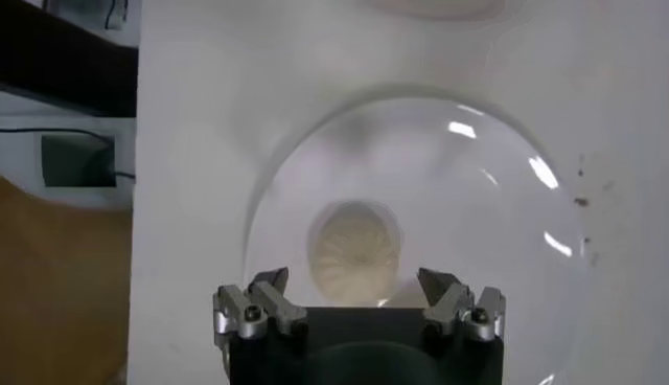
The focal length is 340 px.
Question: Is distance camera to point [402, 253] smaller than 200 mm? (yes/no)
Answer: No

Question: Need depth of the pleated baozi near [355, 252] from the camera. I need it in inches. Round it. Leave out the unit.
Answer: 13

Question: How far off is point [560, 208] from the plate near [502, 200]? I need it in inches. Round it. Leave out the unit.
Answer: 2

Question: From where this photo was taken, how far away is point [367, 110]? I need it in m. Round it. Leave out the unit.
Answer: 0.31

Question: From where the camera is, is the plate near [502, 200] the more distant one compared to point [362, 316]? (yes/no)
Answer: Yes

